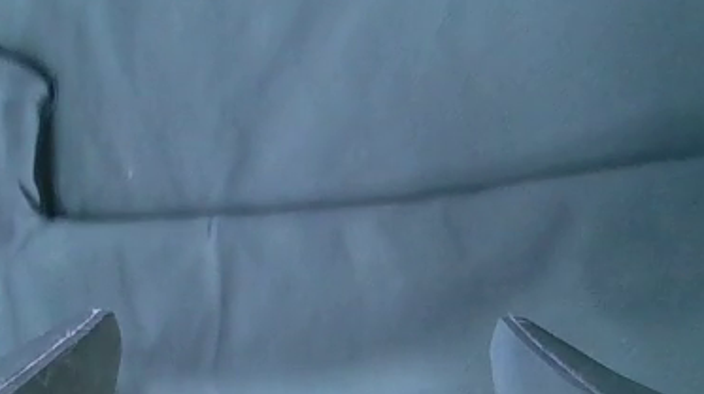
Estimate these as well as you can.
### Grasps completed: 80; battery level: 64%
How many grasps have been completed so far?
80 grasps

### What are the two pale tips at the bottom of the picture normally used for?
They look like gripper fingers, which are used for grasping and holding things.

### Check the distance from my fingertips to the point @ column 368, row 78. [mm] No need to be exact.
106mm

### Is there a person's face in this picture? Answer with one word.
No

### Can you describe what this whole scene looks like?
A bluish-grey, softly wrinkled surface that looks like fabric fills the view. A dark line, like a seam or fold, runs across it and meets a darker bent gap or fold near the left edge. Two pale, angular gripper tips poke in from the bottom corners.

